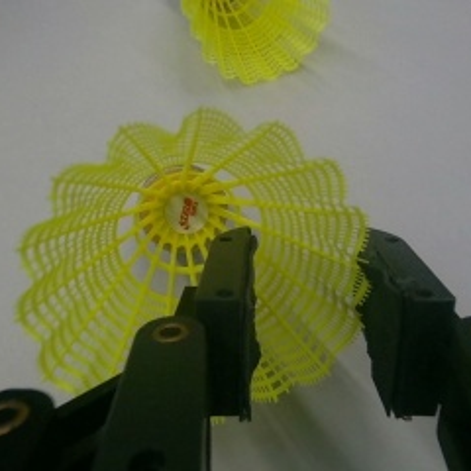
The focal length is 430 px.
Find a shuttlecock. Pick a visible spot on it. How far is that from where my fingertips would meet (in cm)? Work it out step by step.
Where the fingertips would meet: at (301, 260), depth ≈ 11.2 cm
Shuttlecock: at (258, 34), depth ≈ 20.7 cm
Forward = object depth - fingertip depth = 20.7 - 11.2 = 9.5 cm
Right of the fingertips ≈ -1.4 cm
Down from the fingertips ≈ -10.4 cm
Distance = √(forward² + right² + down²) = √(9.5² + (-1.4)² + (-10.4)²) = 14.2 cm
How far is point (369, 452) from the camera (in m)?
0.106
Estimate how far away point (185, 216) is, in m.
0.129
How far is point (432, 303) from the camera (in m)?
0.071
